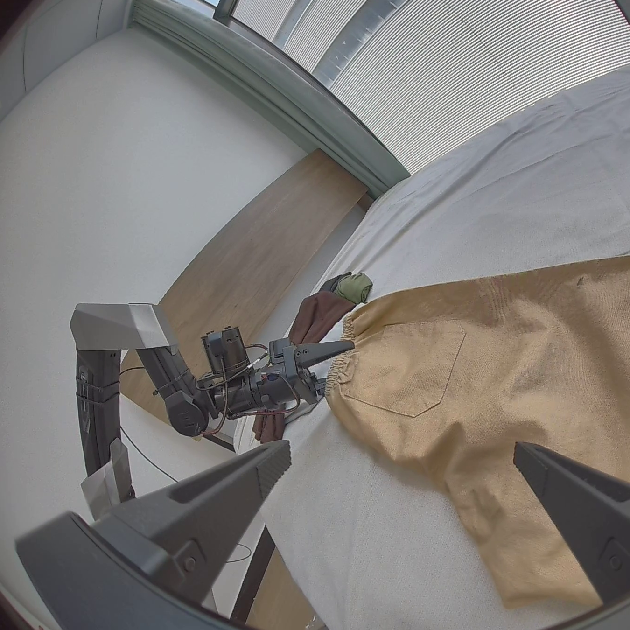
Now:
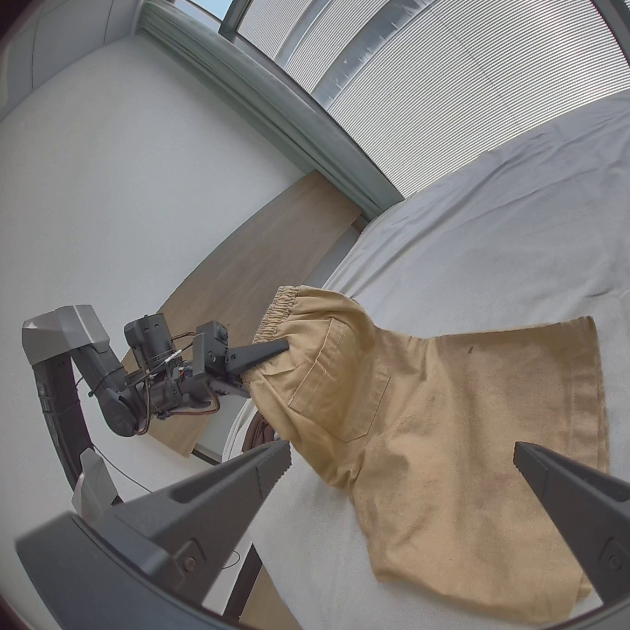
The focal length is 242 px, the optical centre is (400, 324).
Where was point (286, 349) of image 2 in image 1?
moved
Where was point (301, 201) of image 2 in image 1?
[305, 181]
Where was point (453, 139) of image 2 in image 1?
[459, 113]
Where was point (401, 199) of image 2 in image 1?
[407, 176]
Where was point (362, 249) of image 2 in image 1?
[369, 226]
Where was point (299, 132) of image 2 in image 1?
[300, 111]
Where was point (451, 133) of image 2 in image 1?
[457, 106]
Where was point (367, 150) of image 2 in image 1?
[370, 126]
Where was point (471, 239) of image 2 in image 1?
[484, 206]
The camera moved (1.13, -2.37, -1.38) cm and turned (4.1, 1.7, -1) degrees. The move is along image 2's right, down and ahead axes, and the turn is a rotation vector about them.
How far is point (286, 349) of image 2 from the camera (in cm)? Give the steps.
Match in image 1: it moved, so can't triangulate
Estimated depth ≈ 25.5 cm
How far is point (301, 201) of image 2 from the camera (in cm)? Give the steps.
Match in image 1: (305, 181)
Lens distortion: too large to triangulate
Estimated depth ≈ 115.1 cm
